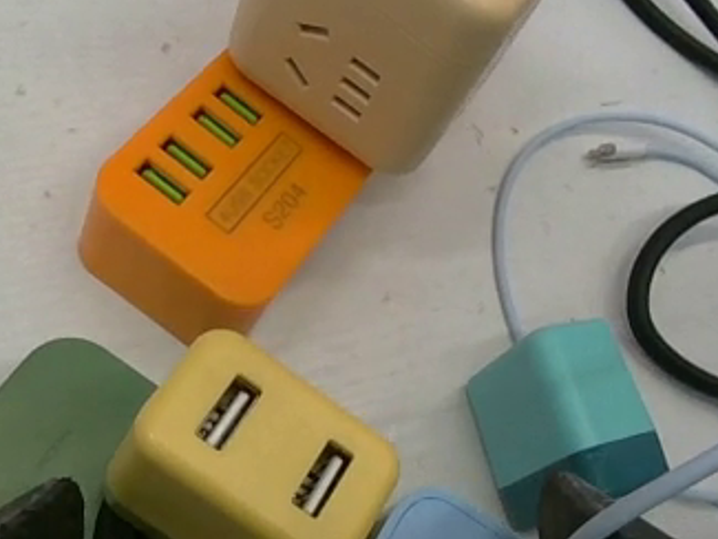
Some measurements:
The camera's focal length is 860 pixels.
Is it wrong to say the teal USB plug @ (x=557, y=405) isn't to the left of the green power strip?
no

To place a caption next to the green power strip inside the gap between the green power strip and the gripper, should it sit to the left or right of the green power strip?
right

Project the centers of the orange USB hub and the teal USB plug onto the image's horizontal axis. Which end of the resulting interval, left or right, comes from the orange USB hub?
left

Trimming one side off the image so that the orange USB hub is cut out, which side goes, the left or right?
left

